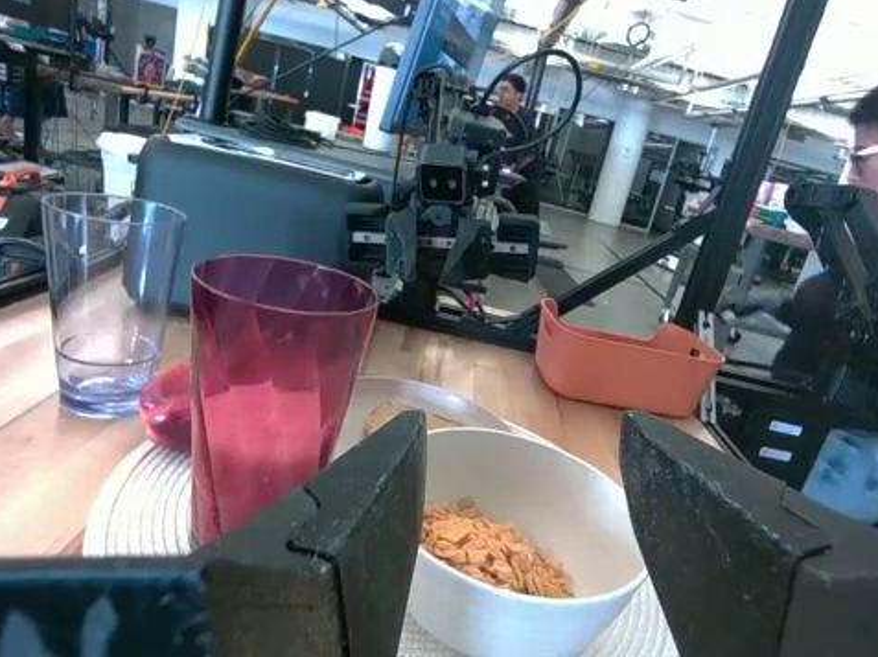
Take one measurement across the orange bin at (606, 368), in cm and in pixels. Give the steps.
True size ~ 19.6 cm
Opposite edges: (539, 344), (711, 380)
Size in pixels = sqrt((711 - 539)**2 + (380 - 344)**2) = 176 px
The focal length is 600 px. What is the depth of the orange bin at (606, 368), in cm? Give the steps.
Depth = focal length * true size / size in pixels = 600 * 19.6 / 176 = 66.8 cm
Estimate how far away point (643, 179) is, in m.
5.073
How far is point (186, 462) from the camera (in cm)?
39.5
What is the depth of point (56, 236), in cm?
37.5
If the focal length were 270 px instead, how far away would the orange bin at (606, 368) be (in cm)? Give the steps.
Depth = focal length * true size / size in pixels = 270 * 19.6 / 176 = 30.1 cm
